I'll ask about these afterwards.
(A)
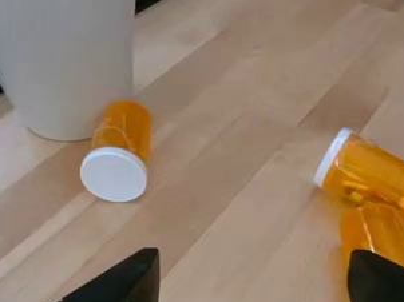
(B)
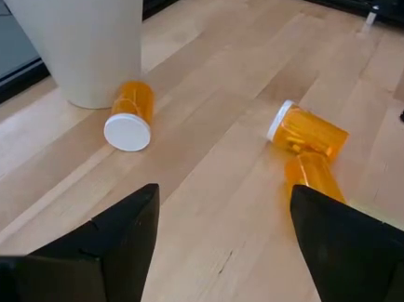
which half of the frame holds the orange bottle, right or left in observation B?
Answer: right
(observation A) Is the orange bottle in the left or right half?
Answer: left
